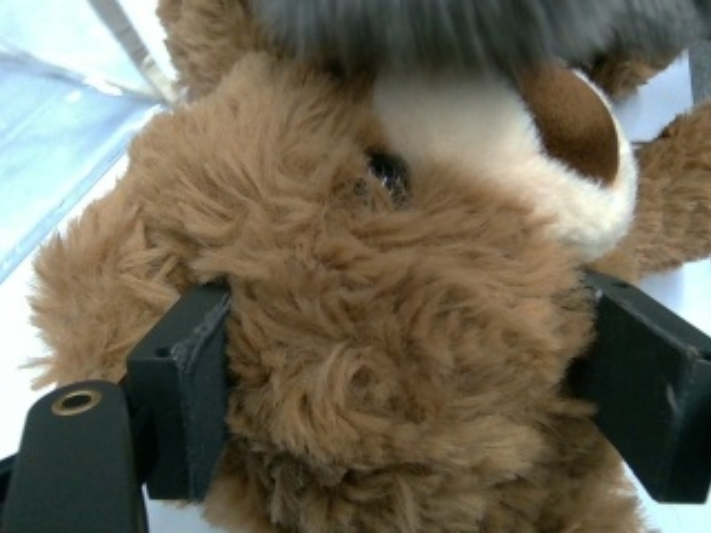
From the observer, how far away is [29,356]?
0.19 metres

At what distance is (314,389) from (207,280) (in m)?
0.03

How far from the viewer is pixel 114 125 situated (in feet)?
0.86

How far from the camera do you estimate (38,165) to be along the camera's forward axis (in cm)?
24.6

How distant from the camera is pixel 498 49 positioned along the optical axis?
0.08 meters

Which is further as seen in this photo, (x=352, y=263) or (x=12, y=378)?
(x=12, y=378)

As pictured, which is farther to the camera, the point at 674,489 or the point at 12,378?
the point at 12,378

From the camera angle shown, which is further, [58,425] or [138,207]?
[138,207]

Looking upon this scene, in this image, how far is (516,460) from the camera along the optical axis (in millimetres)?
77

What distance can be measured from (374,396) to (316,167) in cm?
3.9

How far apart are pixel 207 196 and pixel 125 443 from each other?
0.149 feet

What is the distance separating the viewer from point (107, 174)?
9.54 inches

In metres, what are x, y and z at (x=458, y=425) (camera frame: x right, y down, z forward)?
(0.016, 0.025, 0.075)

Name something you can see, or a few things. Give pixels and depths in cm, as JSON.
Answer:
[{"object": "teddy bear", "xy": [383, 334], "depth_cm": 7.7}]

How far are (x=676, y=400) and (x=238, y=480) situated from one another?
0.07 metres

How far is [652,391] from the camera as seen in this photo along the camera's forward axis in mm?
67

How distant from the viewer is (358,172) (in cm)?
8.2

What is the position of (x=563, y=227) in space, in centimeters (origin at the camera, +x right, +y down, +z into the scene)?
(3.6, -0.7, 8.2)
